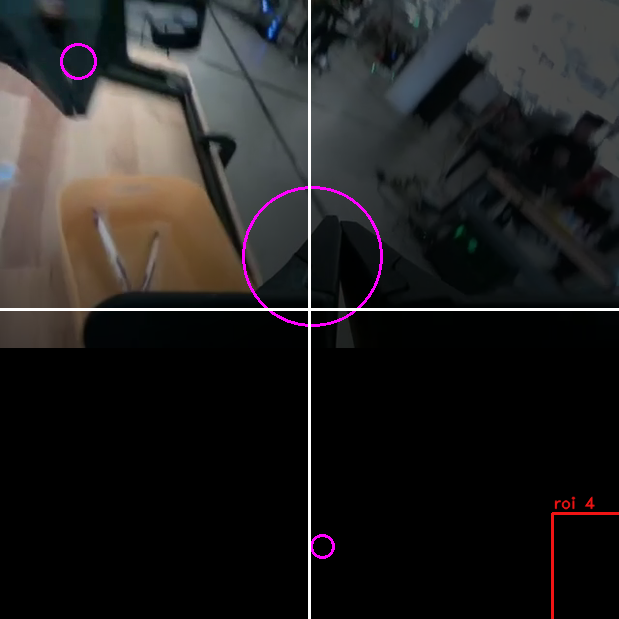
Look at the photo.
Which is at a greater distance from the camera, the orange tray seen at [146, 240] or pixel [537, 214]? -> pixel [537, 214]
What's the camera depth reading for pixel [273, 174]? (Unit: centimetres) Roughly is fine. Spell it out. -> two hundred twenty-six centimetres
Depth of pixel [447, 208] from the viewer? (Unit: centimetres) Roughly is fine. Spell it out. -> two hundred eighty-five centimetres
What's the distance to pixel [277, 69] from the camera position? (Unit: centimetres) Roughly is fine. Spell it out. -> four hundred two centimetres
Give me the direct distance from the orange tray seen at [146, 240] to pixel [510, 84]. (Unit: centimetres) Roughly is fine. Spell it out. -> five hundred thirty-nine centimetres
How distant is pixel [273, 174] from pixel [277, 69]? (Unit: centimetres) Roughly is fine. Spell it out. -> two hundred twenty-two centimetres
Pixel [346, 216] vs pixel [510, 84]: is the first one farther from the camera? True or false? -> false
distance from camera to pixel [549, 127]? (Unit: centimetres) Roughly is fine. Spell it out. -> two hundred seventy-six centimetres
